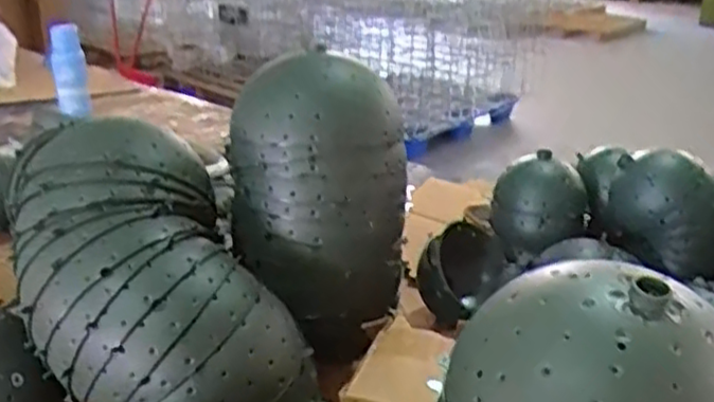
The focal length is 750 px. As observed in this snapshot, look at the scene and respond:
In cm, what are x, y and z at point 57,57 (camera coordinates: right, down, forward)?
(-61.9, -29.7, 155.6)

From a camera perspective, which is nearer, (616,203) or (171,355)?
(171,355)

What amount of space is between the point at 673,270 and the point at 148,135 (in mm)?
675

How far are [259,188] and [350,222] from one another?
0.112 metres

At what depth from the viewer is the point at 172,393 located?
2.275ft

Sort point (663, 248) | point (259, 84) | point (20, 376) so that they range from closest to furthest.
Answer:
1. point (20, 376)
2. point (259, 84)
3. point (663, 248)

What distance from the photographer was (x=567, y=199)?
102.8cm

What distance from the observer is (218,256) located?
78.1cm

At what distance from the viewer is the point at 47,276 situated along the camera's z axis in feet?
2.395

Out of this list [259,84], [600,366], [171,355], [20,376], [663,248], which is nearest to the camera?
[600,366]

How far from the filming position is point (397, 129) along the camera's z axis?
858 mm

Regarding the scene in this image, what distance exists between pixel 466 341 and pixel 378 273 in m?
0.367

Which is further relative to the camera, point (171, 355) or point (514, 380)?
point (171, 355)

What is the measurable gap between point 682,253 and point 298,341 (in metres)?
0.525

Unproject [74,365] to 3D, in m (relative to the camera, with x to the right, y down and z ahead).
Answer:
(-0.269, 0.157, 0.718)

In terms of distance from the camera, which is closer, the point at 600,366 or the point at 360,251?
the point at 600,366

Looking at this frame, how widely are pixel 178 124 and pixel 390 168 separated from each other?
3.404 ft

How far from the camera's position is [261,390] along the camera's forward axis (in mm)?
724

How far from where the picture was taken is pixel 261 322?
73.1 cm

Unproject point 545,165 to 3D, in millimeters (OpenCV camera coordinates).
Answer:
(261, -49, 1046)

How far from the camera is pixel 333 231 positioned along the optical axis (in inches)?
31.92

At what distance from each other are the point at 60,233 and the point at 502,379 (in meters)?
0.494

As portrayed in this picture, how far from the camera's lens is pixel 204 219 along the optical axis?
2.686 ft
